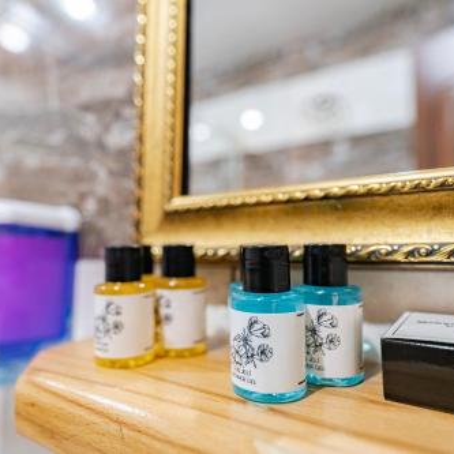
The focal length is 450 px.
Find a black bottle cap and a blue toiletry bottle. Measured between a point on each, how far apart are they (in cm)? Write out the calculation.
Black bottle cap: pixel (265, 269), depth: about 19.7 cm
Blue toiletry bottle: pixel (266, 329), depth: about 18.9 cm
Difference across the image: about 2.4 cm
Depth difference = 19.7 - 18.9 = 0.8 cm
Distance = sqrt(difference across the image^2 + depth difference^2) = sqrt(2.4^2 + 0.8^2) = 2.5 cm
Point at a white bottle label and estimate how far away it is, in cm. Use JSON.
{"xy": [267, 352], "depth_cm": 18.8}
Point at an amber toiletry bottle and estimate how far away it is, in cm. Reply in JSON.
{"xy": [124, 311], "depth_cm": 23.7}
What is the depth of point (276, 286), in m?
0.197
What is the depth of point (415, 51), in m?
0.283
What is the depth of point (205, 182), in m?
0.322
